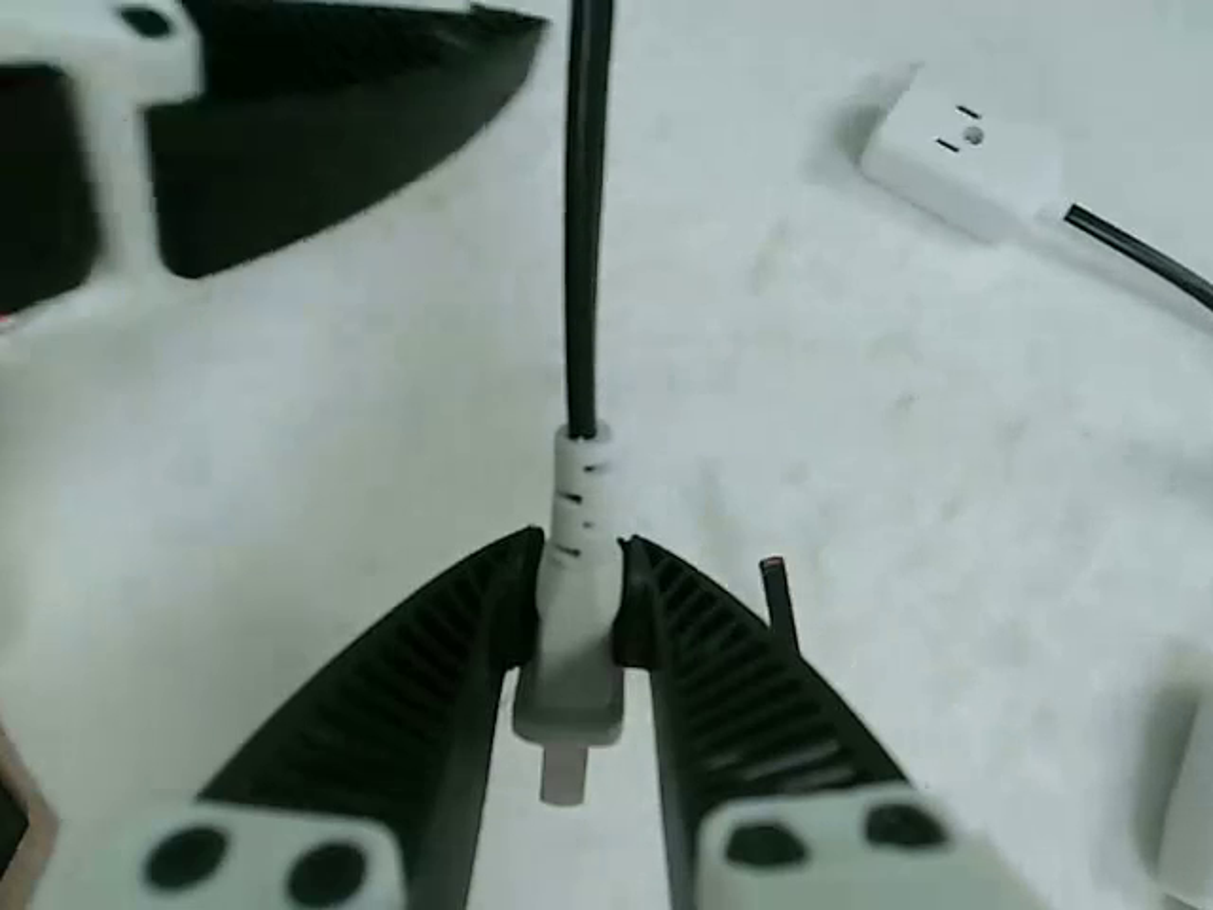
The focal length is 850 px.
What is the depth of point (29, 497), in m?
0.223
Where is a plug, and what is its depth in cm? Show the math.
Pixel: (975, 165)
Edge pixels: (940, 215), (996, 112)
Apparent size = √((996 - 940)² + (215 - 112)²) = 117 px
Actual size ≈ 3.4 cm
Depth = focal length × actual size / apparent size = 850 × 3.4 / 117 = 24.7 cm
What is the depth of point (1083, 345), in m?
0.251
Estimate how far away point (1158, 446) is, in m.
0.242
